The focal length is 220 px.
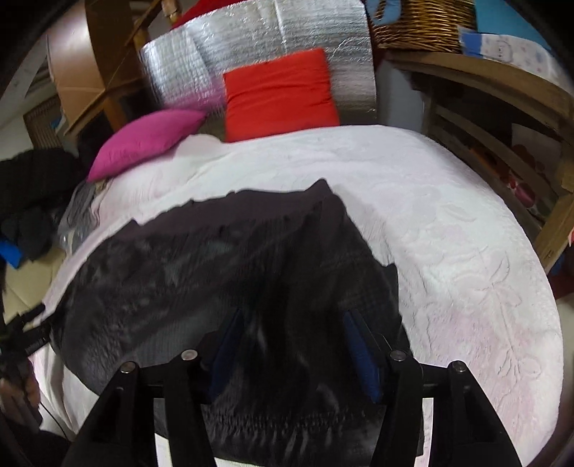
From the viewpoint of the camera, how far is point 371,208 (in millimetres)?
293

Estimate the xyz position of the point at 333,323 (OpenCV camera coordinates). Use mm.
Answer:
(30, 50, 150)

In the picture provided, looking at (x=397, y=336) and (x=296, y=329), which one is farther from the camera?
(x=296, y=329)

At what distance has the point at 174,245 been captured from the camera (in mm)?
237

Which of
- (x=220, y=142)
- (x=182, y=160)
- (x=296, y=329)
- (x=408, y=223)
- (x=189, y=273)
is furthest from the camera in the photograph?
(x=220, y=142)

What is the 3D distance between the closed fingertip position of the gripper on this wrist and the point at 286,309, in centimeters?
3.5

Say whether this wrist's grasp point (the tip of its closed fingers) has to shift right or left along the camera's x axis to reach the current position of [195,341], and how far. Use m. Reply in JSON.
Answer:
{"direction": "left", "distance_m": 0.070}

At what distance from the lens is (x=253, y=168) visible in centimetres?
44.9

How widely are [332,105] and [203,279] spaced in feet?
2.358

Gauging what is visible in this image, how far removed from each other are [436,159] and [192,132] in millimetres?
761

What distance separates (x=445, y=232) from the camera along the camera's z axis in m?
0.240

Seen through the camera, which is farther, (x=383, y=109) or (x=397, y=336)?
(x=383, y=109)

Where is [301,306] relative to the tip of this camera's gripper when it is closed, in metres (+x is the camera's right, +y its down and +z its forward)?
(0.007, 0.005, 0.034)

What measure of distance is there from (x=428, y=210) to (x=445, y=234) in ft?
0.165

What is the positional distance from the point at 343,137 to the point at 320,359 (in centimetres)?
53.6

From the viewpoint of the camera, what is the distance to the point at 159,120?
1.787ft

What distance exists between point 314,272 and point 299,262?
1.8 centimetres

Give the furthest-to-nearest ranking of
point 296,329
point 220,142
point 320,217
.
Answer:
point 220,142 → point 320,217 → point 296,329

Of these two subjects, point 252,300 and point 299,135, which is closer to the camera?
point 252,300

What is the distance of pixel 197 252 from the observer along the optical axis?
216mm

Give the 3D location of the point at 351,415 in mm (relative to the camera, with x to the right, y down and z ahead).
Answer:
(36, 97, 101)

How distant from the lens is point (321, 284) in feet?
0.568

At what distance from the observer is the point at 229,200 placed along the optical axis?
328 millimetres

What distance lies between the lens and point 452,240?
9.06 inches

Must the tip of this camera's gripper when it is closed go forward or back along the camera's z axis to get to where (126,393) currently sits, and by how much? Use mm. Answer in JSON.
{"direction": "back", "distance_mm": 83}

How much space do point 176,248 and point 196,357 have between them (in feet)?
0.629

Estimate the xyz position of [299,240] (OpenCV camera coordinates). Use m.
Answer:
(0.009, -0.011, 0.208)
